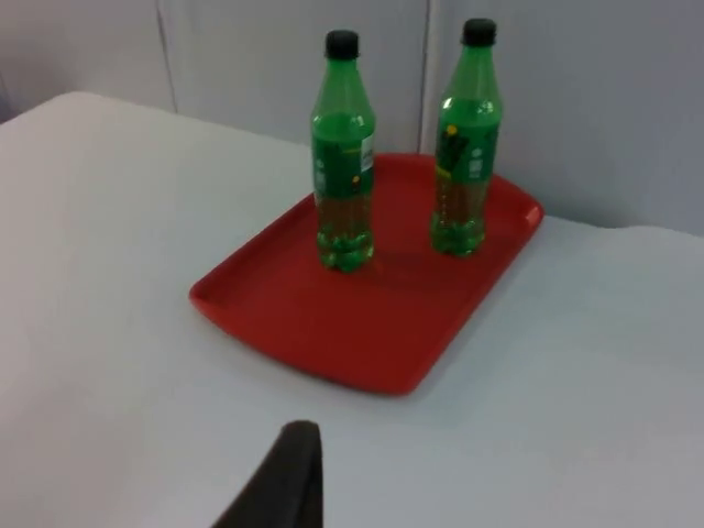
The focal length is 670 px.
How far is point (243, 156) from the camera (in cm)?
92.4
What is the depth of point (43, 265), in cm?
74.2
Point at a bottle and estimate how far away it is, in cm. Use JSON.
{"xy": [343, 121], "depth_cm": 60.9}
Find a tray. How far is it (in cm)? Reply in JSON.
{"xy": [370, 329], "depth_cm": 64.3}
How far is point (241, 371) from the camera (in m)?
0.610
